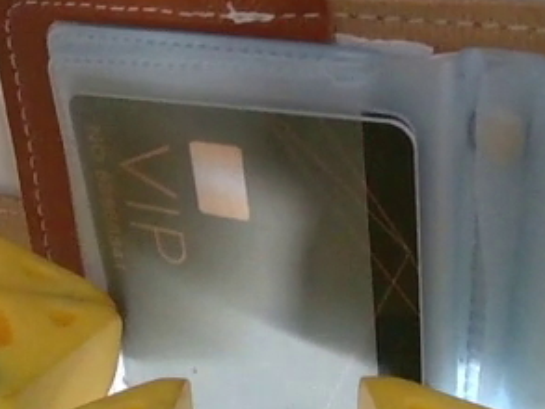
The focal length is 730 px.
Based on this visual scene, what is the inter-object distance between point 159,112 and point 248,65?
1.7 centimetres

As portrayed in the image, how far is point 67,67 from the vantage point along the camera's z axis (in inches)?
4.13

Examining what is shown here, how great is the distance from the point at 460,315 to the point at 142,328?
2.08 inches

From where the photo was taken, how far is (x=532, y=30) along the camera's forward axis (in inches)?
3.15

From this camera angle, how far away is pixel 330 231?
94 mm

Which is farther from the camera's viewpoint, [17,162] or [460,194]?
[17,162]

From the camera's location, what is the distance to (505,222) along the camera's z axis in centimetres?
8.4

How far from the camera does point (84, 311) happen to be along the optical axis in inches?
4.46

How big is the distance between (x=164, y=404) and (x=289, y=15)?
0.048 metres

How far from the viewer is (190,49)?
93 millimetres

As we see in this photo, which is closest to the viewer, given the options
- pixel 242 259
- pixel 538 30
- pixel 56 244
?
pixel 538 30

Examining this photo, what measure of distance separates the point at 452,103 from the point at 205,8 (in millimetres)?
35

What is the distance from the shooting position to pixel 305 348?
10.5 centimetres

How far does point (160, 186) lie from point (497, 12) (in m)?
0.052

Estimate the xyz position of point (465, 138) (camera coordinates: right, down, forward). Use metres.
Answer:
(0.022, -0.008, 0.082)

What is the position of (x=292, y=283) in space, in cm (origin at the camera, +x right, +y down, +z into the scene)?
(0.3, 1.1, 10.1)

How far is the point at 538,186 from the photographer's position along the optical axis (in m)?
0.081

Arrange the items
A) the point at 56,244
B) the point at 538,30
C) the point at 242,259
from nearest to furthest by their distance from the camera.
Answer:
the point at 538,30
the point at 242,259
the point at 56,244

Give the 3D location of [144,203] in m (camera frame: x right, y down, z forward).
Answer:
(-0.019, 0.000, 0.109)

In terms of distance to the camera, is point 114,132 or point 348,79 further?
point 114,132

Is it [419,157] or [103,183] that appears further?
[103,183]

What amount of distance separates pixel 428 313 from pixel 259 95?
0.113ft

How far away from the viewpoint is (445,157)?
8.3cm
